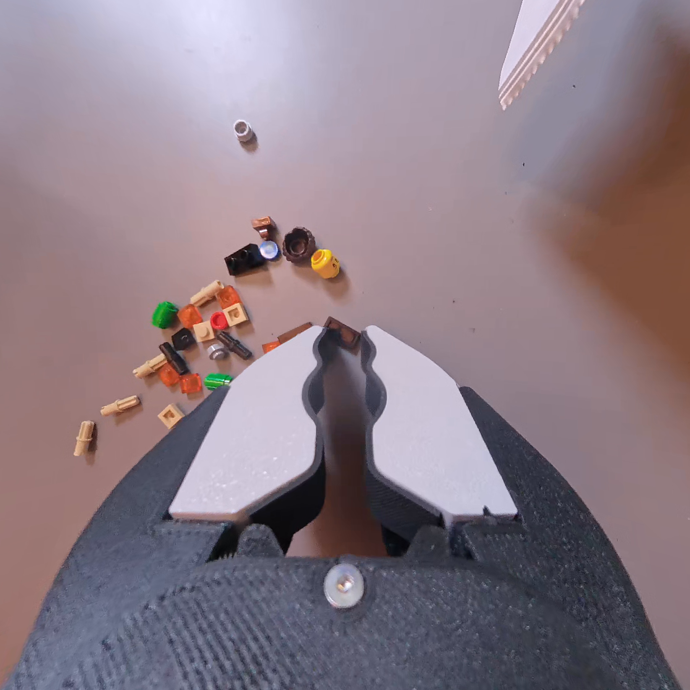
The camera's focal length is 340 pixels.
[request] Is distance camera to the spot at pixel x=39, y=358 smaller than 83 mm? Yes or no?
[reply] No
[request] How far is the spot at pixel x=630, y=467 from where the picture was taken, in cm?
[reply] 14.0 cm
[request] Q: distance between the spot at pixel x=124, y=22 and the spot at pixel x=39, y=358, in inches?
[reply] 6.1 in
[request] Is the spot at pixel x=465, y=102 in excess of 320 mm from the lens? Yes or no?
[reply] No
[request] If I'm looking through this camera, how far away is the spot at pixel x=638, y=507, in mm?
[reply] 140 mm
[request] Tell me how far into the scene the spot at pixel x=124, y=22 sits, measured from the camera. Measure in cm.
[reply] 15.0 cm
